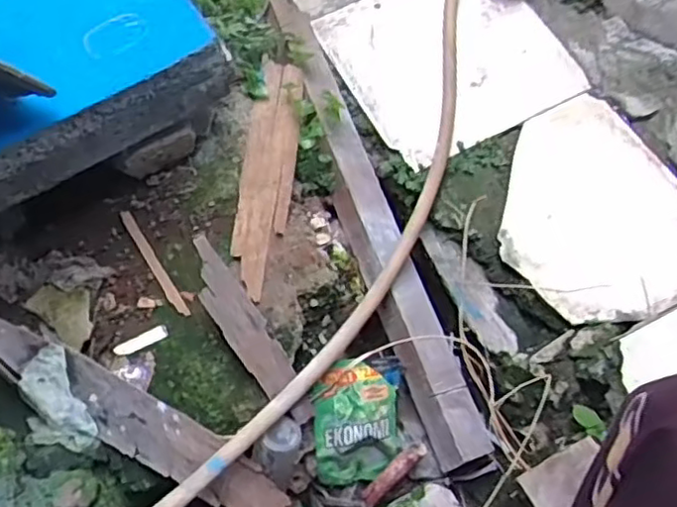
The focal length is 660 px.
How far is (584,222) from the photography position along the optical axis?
97.1 cm

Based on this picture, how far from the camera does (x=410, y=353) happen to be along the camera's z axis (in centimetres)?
76.0

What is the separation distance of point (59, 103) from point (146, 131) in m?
0.101

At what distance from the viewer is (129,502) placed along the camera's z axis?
683 millimetres

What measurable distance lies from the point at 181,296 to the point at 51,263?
0.517ft

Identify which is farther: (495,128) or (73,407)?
(495,128)

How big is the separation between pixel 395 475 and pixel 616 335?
0.293 metres

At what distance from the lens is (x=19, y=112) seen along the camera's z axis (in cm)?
63.9

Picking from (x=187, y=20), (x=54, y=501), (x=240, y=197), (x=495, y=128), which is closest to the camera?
(x=54, y=501)

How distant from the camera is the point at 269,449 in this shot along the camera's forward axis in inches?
27.00

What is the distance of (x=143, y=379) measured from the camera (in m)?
0.706

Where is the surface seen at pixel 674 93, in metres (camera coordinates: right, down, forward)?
(0.447, -0.213, 0.885)

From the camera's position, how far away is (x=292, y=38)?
2.909 feet

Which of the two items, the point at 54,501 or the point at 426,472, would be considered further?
the point at 426,472

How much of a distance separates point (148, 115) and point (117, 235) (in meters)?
0.152

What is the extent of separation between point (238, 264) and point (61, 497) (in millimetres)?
295

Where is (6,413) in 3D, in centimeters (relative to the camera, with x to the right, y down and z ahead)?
(-34.4, 16.6, 67.3)

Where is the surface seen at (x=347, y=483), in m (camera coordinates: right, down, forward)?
(0.010, 0.272, 0.776)

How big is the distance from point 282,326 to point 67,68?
353mm

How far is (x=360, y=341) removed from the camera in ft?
2.747

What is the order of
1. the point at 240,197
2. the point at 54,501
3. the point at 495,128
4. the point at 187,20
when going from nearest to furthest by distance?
1. the point at 54,501
2. the point at 187,20
3. the point at 240,197
4. the point at 495,128

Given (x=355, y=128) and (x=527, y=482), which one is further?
(x=355, y=128)

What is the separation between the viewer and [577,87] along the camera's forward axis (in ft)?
2.949
